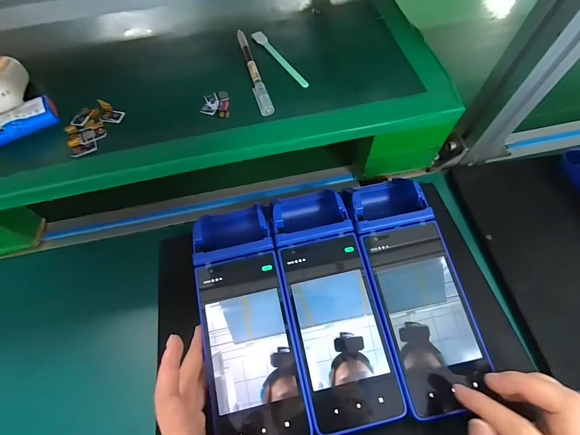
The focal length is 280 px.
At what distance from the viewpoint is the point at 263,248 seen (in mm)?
278

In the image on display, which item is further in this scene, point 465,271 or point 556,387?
point 465,271

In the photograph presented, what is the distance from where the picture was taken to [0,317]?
1.092 ft

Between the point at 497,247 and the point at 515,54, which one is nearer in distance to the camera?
the point at 515,54

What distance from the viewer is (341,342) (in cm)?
25.2

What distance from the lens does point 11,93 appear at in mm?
264

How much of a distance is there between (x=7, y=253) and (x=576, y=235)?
65.5 cm

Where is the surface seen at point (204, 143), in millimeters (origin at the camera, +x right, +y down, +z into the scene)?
(-89, -77, 292)

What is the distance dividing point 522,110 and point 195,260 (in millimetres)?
368

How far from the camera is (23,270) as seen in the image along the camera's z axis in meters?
0.357

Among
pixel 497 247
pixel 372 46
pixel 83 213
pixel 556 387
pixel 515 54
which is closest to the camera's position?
pixel 556 387

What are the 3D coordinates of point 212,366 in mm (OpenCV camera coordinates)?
(-68, 130, 246)

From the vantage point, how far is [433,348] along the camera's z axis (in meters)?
0.246

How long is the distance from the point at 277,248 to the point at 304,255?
1.06 inches

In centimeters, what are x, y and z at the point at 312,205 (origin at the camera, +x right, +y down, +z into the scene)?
(2.6, -1.4, 32.0)

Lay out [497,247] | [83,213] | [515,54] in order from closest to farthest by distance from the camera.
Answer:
[515,54]
[497,247]
[83,213]

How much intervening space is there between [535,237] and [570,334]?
0.327ft

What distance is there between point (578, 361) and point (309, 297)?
25.4cm

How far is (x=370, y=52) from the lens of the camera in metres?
0.347

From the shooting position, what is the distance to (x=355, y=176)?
1.231ft

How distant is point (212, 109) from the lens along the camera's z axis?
296 millimetres

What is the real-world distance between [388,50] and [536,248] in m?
0.279

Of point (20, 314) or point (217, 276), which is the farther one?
point (20, 314)
